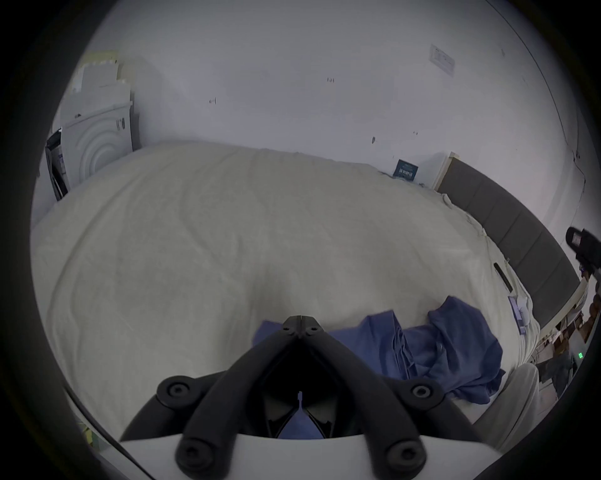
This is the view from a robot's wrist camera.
Along the viewing direction, how far away is pixel (151,309)? Reply in plain English.

Roughly 0.17 metres.

What is the depth value of pixel (349,259)? Reply in plain English.

About 0.32 metres from the camera.

Give me the depth of pixel (444,205). Reply in plain English.

It's roughly 0.74 metres from the lens.

How distant is pixel (349,259) from pixel (212,144)? Reply in plain English.

About 0.95 metres.

I want the one farther from the camera, pixel (151,202) or pixel (212,144). Reply in plain English.

Pixel (212,144) is deeper.

Who is nearer to the camera, pixel (215,145) or pixel (349,313)? Reply in plain English.

The nearer one is pixel (349,313).

How far is pixel (444,205) away from pixel (215,145)? Reply in plain English.

roughly 1.28 metres

dist pixel (349,313) to pixel (151,309)? Reply in plain English.

Roughly 0.28 metres.

